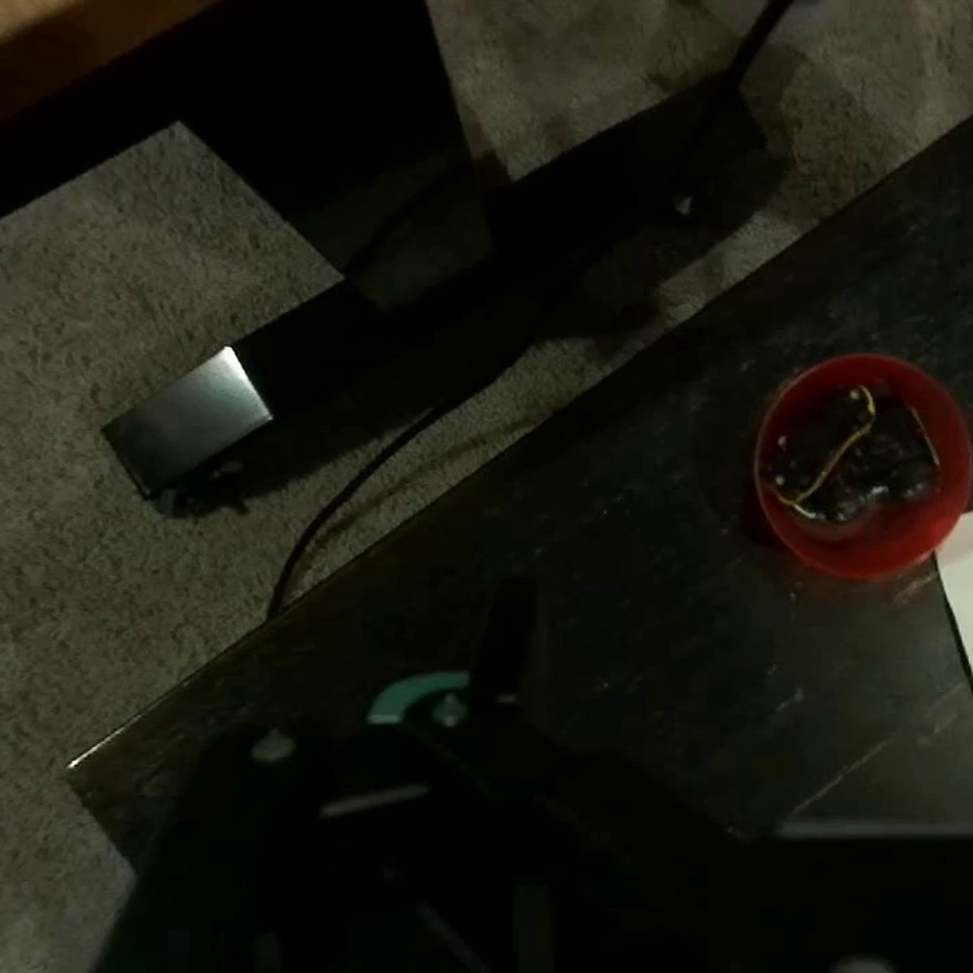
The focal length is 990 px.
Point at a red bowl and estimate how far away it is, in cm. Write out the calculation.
Position in the image: (865, 549)
Edge pixels: (783, 544), (941, 386)
Span in pixels = √((941 - 783)² + (544 - 386)²) = 223 px
Actual span ≈ 12.1 cm
Distance = focal length · actual span / span in pixels = 990 · 12.1 / 223 = 53.7 cm
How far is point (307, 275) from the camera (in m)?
1.00
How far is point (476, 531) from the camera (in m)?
0.56
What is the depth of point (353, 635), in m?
0.56
